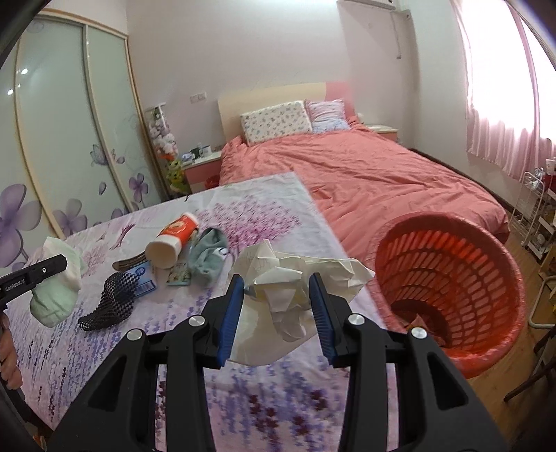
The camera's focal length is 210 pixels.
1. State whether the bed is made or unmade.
Made, with the cover spread out
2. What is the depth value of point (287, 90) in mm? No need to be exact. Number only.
1911
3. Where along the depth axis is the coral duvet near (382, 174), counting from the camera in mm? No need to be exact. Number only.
1029
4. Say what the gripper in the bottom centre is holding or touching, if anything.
It is holding a crumpled whitish sheet-like item.
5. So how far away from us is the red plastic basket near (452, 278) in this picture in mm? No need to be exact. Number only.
308
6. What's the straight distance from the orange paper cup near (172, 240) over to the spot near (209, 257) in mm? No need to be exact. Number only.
54
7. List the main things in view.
There is a bed with pillows, a table with a floral cover, a round basket, a curtained window, a wardrobe with flower designs, two grippers, and several small crumpled and cylindrical items.
